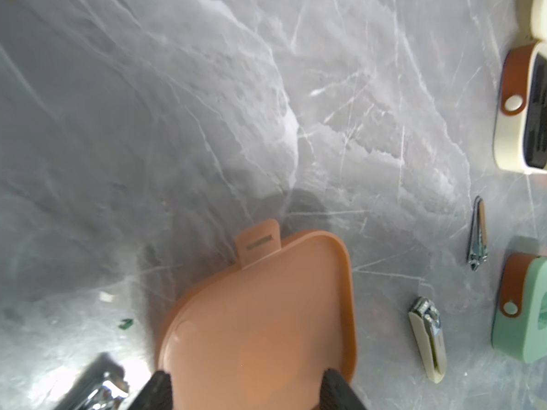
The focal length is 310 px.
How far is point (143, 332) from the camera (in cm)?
13.1
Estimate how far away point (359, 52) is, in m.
0.18
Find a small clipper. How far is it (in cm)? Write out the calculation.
Pixel: (479, 216)
Edges: (476, 270), (483, 201)
Apparent size = √((483 − 476)² + (270 − 201)²) = 69 px
Physical size ≈ 6.1 cm
Distance = focal length × physical size ÷ apparent size = 310 × 6.1 ÷ 69 = 27.4 cm
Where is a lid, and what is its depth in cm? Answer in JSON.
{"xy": [262, 327], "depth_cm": 15.5}
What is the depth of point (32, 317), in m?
0.11
